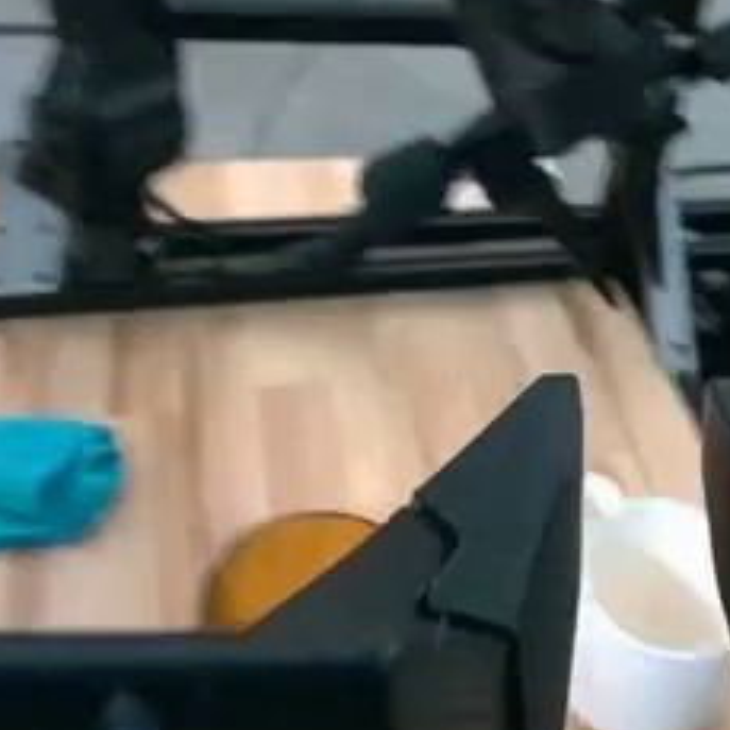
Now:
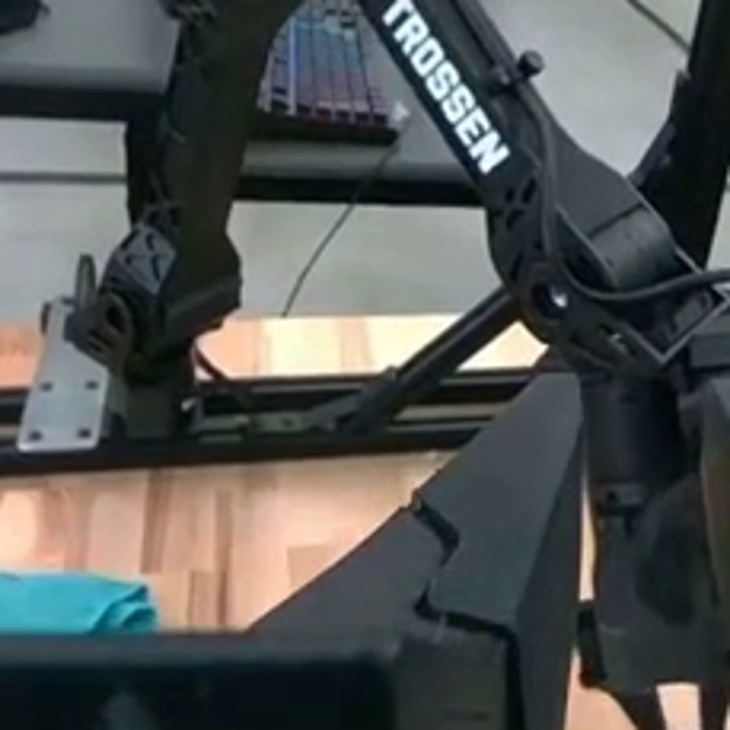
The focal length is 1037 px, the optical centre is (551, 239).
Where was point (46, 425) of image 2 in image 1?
[0, 269]
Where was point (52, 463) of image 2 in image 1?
[9, 308]
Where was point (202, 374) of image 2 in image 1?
[162, 216]
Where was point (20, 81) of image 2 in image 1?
out of view
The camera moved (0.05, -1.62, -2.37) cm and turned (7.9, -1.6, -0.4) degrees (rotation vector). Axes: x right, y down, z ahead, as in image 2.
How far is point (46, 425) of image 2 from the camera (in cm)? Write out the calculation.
Same point in image 1: (0, 269)
Lens distortion: small
With the camera's turn undone = (0, 269) rotated by (-7.9, 1.6, 0.4) degrees = (29, 408)
Shift in x = 29 - 46 = -17 px
Pixels from centre = 29 - 551 = -522 px
Depth = (focal length × move right - pixels from centre × move ahead) / shift = (1037 × 0.05 - (-522) × (-2.37)) / (-17) = (51.85 - 1237.14) / (-17) = -1185.29 / (-17) = 69.7 cm
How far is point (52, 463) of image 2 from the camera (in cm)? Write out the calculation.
Same point in image 1: (9, 308)
Lens distortion: small
With the camera's turn undone = (9, 308) rotated by (-7.9, 1.6, 0.4) degrees = (35, 448)
Shift in x = 35 - 52 = -17 px
Pixels from centre = 35 - 551 = -516 px
Depth = (focal length × move right - pixels from centre × move ahead) / shift = (1037 × 0.05 - (-516) × (-2.37)) / (-17) = (51.85 - 1222.92) / (-17) = -1171.07 / (-17) = 68.9 cm
